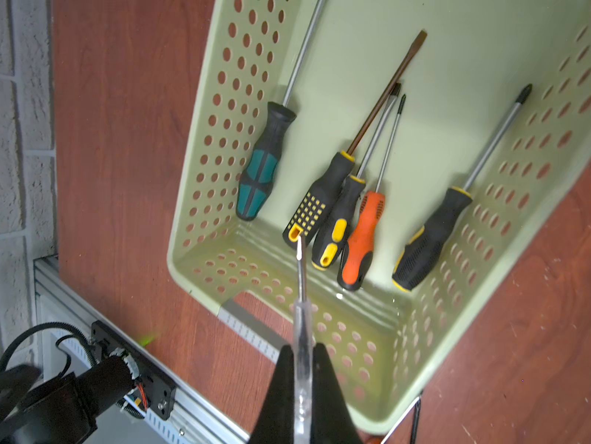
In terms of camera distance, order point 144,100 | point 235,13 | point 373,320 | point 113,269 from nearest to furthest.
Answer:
point 235,13 < point 373,320 < point 144,100 < point 113,269

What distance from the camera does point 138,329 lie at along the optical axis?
42.3 cm

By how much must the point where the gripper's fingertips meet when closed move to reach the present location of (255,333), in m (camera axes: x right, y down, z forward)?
(-0.033, 0.033, 0.102)

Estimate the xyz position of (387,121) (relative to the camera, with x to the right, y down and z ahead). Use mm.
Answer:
(77, -79, 203)

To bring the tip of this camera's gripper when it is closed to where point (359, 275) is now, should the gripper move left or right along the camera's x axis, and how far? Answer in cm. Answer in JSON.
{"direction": "right", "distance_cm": 5.3}

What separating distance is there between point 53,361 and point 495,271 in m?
0.832

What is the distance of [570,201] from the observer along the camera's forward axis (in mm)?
162

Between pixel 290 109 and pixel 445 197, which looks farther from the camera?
pixel 290 109

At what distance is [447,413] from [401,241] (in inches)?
6.04

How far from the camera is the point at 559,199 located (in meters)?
0.105

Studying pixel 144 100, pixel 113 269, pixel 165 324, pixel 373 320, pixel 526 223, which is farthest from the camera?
pixel 113 269

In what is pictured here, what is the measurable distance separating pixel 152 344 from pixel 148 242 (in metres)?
0.161

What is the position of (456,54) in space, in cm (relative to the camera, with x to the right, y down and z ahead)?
(11.7, -11.4, 17.3)

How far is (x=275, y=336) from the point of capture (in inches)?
7.92

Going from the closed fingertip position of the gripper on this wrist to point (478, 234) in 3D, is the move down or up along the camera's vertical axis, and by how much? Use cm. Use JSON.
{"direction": "up", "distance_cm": 4.1}

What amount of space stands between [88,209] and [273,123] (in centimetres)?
39.1

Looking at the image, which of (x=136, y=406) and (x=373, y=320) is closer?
(x=373, y=320)

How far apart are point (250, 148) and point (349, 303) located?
17.4 centimetres

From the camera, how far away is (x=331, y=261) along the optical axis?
227mm

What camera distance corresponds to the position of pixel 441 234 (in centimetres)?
18.3

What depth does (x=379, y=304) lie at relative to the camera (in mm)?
233

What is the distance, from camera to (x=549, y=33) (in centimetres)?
15.0

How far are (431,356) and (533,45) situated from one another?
7.68 inches

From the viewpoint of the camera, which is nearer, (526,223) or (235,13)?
(526,223)

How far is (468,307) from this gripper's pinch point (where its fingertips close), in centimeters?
9.4

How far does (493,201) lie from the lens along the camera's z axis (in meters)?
0.151

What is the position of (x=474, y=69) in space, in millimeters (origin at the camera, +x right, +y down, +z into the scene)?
(128, -102, 171)
